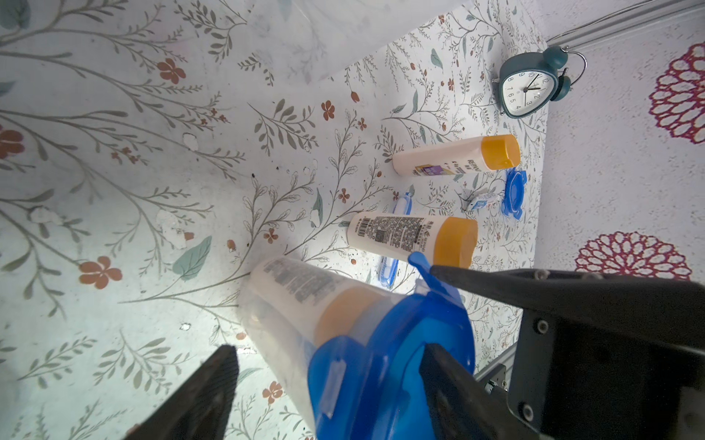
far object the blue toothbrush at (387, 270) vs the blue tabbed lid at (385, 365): The blue toothbrush.
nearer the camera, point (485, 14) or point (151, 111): Point (151, 111).
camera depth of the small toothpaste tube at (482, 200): 40.8 centimeters.
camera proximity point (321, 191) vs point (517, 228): Point (321, 191).
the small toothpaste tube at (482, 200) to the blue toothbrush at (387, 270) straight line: 23.6 centimeters.
